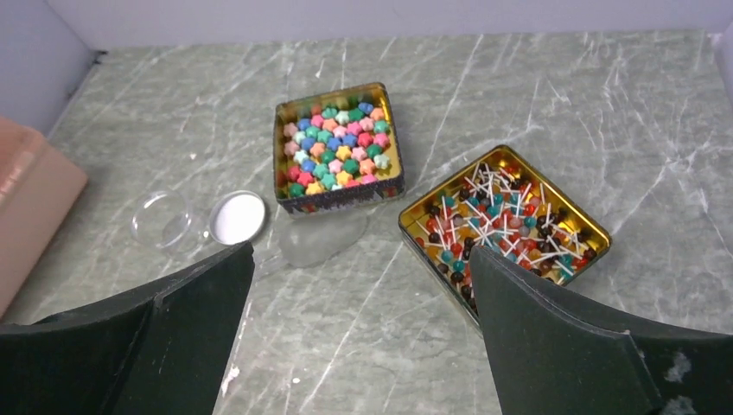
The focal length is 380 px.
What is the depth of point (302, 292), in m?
0.477
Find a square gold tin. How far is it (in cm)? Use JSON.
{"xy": [340, 199], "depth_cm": 49.6}
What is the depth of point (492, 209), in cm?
46.9
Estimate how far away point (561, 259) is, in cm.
42.6
